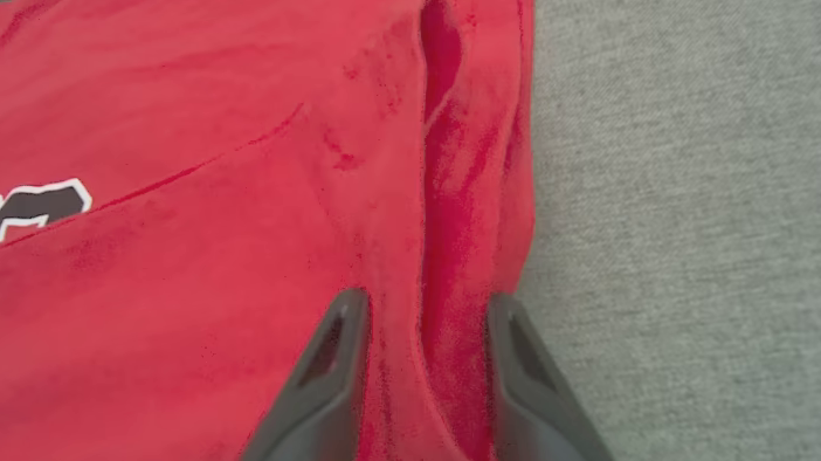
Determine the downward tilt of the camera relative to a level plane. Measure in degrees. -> 54 degrees
